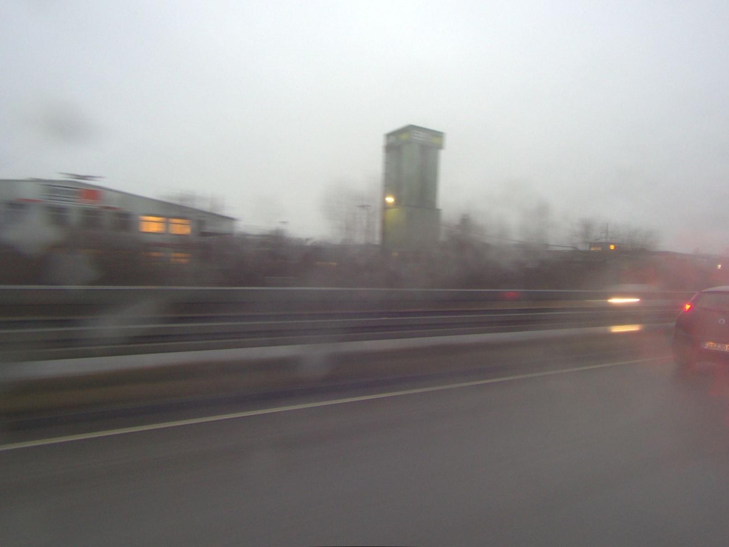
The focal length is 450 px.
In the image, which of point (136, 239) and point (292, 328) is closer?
point (292, 328)

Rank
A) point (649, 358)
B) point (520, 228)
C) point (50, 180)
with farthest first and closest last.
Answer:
1. point (50, 180)
2. point (520, 228)
3. point (649, 358)

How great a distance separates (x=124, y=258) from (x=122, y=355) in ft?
46.3

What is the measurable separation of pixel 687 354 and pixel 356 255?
19983 mm

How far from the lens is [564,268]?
3221 cm

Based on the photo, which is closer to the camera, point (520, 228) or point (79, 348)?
point (79, 348)

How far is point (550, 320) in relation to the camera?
28.8 ft

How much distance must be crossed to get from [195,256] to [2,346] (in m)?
15.4

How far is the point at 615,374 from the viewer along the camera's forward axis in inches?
270

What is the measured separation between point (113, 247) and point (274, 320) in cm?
1418

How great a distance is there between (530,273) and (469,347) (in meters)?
26.0

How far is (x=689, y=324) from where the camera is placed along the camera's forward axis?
6204 millimetres

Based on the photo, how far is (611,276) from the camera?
35.6m

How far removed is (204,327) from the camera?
545cm

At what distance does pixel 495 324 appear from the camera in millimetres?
7946

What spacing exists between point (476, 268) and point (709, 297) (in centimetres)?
2305

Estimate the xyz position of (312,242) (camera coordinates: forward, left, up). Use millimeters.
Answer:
(29007, 3349, 1923)

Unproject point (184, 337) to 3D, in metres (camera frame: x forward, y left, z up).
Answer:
(5.33, 2.13, -0.73)

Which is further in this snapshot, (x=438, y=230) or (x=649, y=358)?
(x=438, y=230)

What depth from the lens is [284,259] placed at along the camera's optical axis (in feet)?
70.8

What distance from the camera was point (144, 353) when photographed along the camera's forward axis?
515 cm

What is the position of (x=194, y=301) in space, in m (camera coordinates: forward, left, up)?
(5.59, 2.12, -0.33)

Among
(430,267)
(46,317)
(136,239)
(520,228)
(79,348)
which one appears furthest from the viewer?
(520,228)
